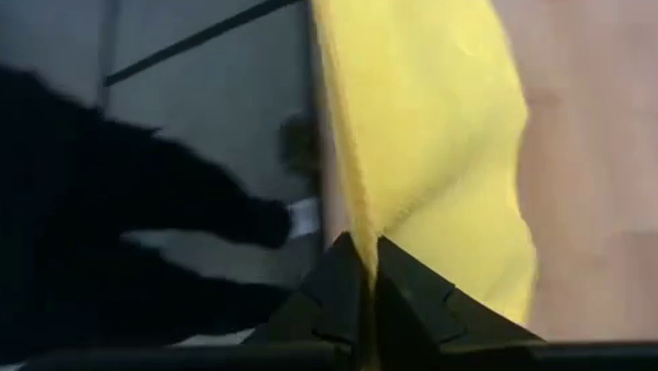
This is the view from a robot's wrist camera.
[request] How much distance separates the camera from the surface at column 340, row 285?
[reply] 7.6 cm
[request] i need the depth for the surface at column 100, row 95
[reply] 219.2 cm
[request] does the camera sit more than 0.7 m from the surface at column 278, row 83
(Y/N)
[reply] Y
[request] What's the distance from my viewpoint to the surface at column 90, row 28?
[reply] 240.4 cm
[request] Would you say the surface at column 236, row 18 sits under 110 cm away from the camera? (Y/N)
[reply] N
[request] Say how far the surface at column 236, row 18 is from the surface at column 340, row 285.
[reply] 193.3 cm
